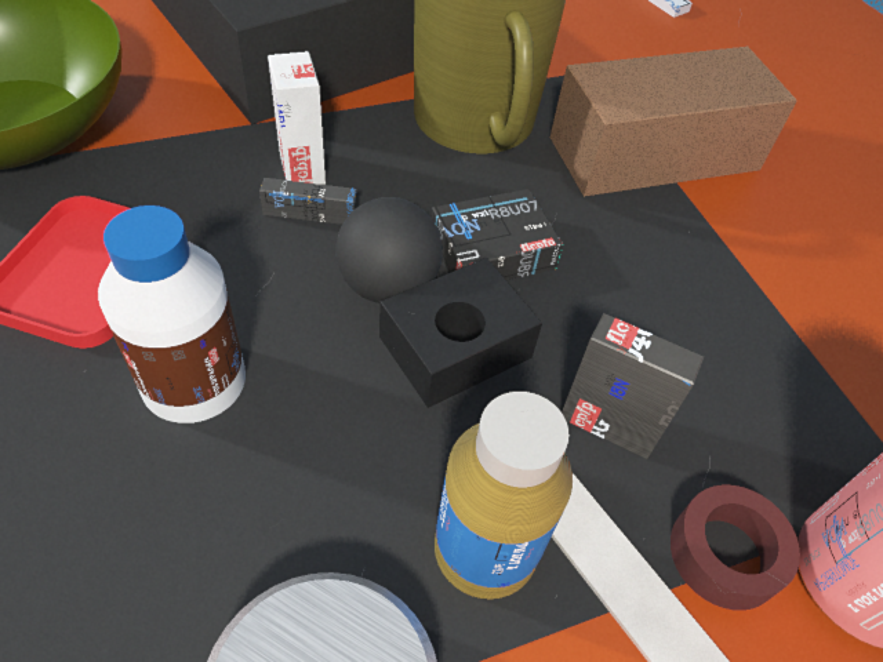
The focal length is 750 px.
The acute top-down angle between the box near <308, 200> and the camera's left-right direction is 5 degrees.
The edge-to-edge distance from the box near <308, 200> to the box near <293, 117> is 0.013 m.
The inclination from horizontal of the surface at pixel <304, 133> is 90 degrees.
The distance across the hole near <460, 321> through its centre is 0.025 m.
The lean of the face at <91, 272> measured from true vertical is 90 degrees.
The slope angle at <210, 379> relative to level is 90 degrees.
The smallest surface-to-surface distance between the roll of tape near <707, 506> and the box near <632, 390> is 0.029 m.
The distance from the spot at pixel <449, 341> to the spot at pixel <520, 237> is 0.092 m.
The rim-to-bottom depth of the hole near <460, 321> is 0.022 m.
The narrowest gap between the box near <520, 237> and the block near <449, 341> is 0.004 m.
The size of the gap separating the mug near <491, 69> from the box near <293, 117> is 0.071 m.
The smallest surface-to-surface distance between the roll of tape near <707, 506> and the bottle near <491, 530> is 0.061 m.
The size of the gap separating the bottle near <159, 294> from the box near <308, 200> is 0.094 m.
